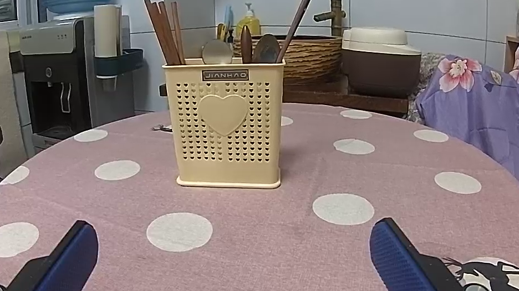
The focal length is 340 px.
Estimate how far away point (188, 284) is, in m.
0.259
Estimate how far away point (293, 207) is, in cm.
37.2
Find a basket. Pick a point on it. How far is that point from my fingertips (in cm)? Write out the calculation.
Where the fingertips would meet: pixel (236, 219), depth ≈ 12.9 cm
Basket: pixel (225, 109), depth ≈ 39.2 cm
Ahead = object depth - fingertip depth = 39.2 - 12.9 = 26.3 cm
Right of the fingertips ≈ -1.0 cm
Down from the fingertips ≈ -5.5 cm
Straight-line distance = √(ahead² + right² + down²) = √(26.3² + (-1.0)² + (-5.5)²) = 26.9 cm
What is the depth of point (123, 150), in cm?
56.2
